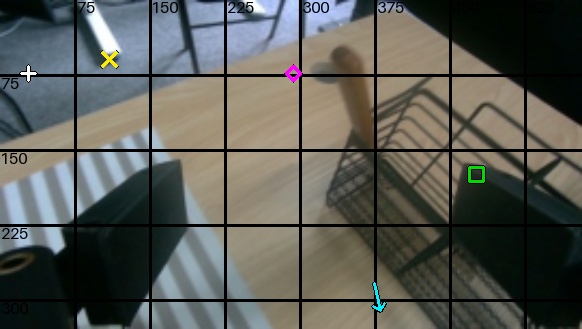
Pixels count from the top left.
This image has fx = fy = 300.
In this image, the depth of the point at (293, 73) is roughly 42.7 cm.
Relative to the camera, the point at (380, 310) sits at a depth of 25.8 cm.
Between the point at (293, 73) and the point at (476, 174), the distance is 37.4 cm.
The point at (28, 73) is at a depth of 122.6 cm.
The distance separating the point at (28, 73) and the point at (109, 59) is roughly 30.9 cm.
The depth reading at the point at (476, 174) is 8.1 cm.
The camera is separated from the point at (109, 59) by 130.9 cm.
